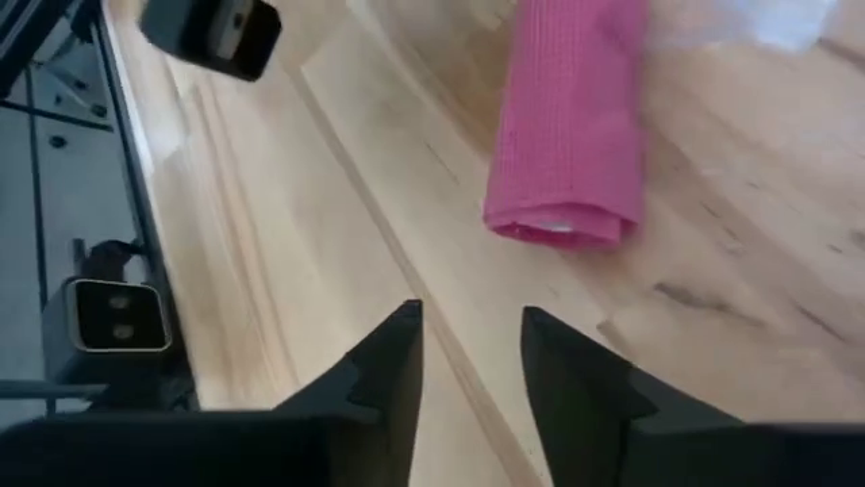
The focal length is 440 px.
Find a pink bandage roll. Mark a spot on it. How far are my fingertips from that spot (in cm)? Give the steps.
Where the fingertips would meet: pixel (477, 319), depth ≈ 10.9 cm
Pink bandage roll: pixel (565, 177), depth ≈ 12.2 cm
Forward = object depth - fingertip depth = 12.2 - 10.9 = 1.3 cm
Right of the fingertips ≈ 2.6 cm
Down from the fingertips ≈ -3.7 cm
Distance = √(forward² + right² + down²) = √(1.3² + 2.6² + (-3.7)²) = 4.7 cm
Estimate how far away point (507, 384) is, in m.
0.154
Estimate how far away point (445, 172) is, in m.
0.186
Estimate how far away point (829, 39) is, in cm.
13.1
